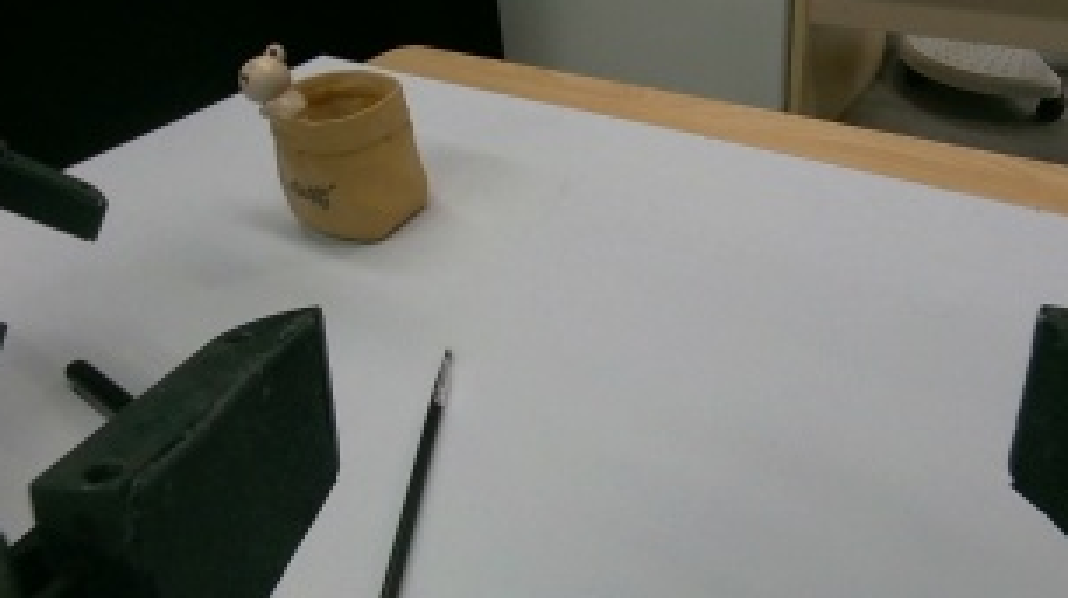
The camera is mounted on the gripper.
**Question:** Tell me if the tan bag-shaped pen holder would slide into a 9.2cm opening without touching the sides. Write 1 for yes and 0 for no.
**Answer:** 1

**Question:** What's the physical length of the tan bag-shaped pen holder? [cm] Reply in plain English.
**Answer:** Taking its longest dimension, the tan bag-shaped pen holder measures about 10.1cm.

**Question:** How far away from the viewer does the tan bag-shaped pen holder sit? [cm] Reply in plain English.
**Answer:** Relative to the camera, the tan bag-shaped pen holder sits at a depth of 40.9cm.

